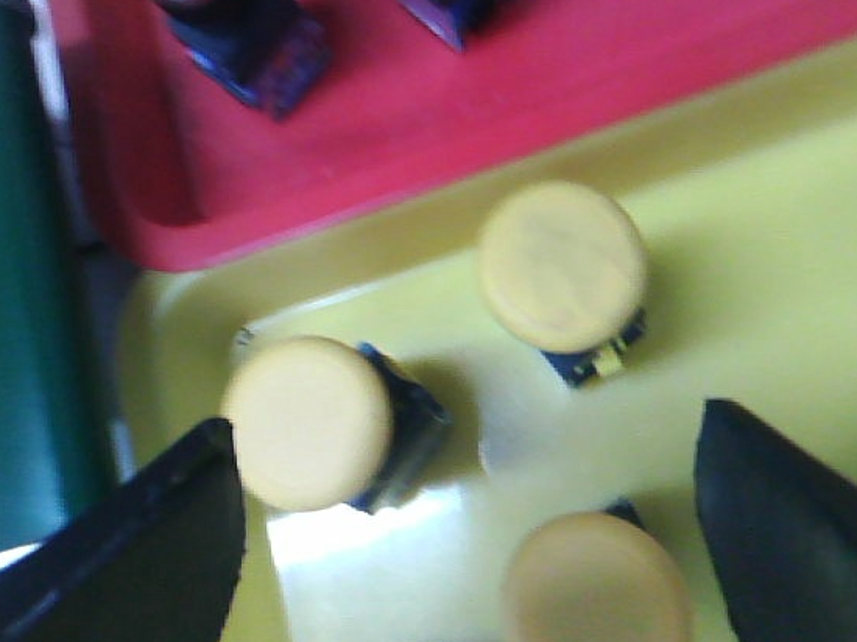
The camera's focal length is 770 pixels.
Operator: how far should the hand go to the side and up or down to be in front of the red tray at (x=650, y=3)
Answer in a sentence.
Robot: The planar move that aligns the end effector with the red tray at (x=650, y=3) is 6.0 cm right and 6.0 cm up.
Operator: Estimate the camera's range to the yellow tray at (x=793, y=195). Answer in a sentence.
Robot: The camera sees the yellow tray at (x=793, y=195) at a depth of 24.1 cm.
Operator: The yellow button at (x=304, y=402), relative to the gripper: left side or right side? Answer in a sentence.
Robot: The yellow button at (x=304, y=402) lies to the gripper's left.
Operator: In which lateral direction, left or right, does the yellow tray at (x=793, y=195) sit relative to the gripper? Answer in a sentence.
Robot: For alignment with the yellow tray at (x=793, y=195), the direction of travel is right.
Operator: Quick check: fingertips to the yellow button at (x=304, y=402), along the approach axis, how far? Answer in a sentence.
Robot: Counting only the direction the gripper points, the yellow button at (x=304, y=402) is ahead of the jaw tips by 4.9 cm.
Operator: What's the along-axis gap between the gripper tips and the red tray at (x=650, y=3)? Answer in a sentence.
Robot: Depth-wise, along the approach, the red tray at (x=650, y=3) lies in front of the fingers by 17.8 cm.
